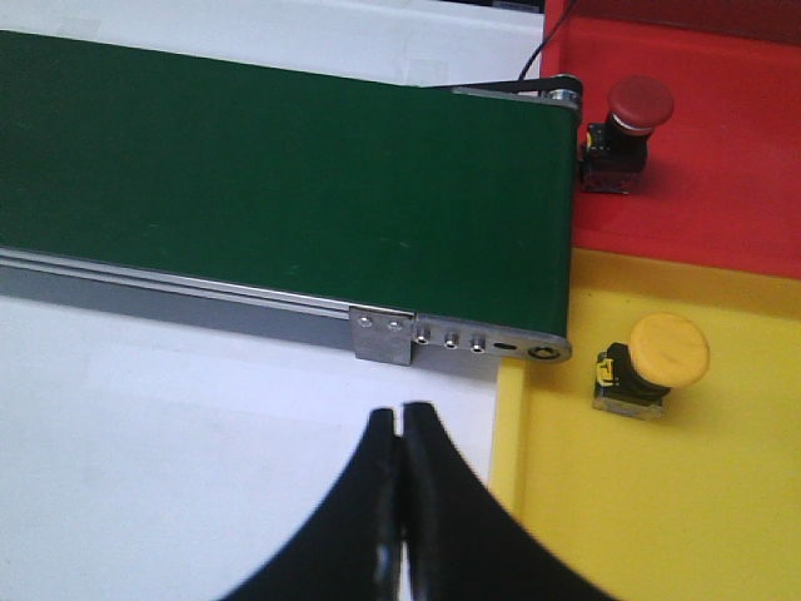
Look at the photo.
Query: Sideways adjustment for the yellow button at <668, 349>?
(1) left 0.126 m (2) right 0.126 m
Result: (2)
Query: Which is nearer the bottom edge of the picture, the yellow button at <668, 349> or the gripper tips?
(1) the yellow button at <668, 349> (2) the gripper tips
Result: (2)
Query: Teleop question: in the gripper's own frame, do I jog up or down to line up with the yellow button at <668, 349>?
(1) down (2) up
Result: (1)
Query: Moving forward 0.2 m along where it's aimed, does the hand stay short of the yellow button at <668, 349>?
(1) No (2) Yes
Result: (1)
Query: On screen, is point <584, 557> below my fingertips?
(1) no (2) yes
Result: (2)
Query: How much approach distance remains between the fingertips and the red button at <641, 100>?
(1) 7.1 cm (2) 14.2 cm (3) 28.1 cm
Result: (3)
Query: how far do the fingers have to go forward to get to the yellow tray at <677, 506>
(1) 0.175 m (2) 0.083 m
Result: (1)
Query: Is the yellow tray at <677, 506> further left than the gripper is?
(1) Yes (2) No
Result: (2)
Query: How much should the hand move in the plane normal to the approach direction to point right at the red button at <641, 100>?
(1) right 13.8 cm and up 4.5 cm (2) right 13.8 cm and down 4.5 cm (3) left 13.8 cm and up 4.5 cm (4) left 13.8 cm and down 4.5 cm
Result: (1)
